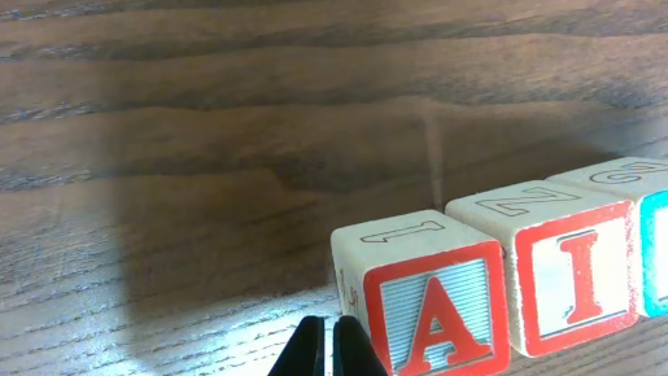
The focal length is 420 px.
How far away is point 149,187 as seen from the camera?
0.097m

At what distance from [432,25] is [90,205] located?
0.303 ft

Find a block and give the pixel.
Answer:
(429,320)

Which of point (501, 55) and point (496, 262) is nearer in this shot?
point (496, 262)

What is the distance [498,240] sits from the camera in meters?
0.089

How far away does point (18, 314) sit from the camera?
0.095 metres

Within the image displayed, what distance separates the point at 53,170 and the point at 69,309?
0.033 meters

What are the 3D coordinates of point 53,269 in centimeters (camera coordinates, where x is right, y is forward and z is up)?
(-6.5, 9.5, -1.9)

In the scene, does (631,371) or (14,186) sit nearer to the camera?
(14,186)

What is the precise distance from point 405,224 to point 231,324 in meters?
0.050

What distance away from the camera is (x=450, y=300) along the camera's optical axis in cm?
8.4

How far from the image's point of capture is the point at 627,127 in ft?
0.401

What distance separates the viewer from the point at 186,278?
0.334 feet

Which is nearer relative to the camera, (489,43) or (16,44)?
(16,44)

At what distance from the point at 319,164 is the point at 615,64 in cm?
8.8

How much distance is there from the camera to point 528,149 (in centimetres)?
11.6

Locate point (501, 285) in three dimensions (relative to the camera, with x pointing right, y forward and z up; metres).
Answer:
(0.034, 0.085, -0.020)

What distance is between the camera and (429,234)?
0.093 m
